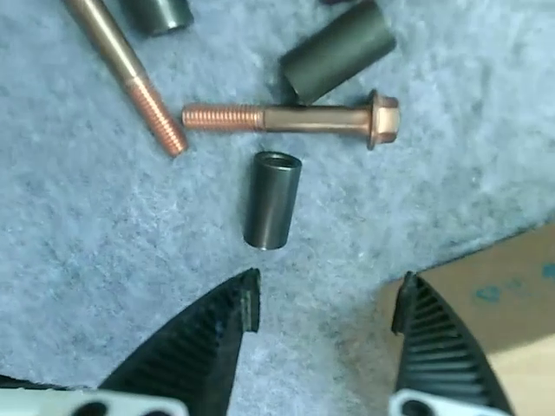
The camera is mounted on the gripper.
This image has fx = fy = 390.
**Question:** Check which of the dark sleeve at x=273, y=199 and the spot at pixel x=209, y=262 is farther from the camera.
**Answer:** The spot at pixel x=209, y=262

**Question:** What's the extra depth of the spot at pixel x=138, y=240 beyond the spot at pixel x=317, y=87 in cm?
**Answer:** Approx. 4.2 cm

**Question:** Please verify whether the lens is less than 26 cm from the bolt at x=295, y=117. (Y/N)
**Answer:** Y

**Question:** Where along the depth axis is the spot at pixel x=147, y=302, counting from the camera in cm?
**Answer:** Approx. 18.0 cm

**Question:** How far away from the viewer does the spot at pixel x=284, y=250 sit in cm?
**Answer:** Approx. 16.6 cm

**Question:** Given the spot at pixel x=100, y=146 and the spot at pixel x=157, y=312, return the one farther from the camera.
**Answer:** The spot at pixel x=157, y=312

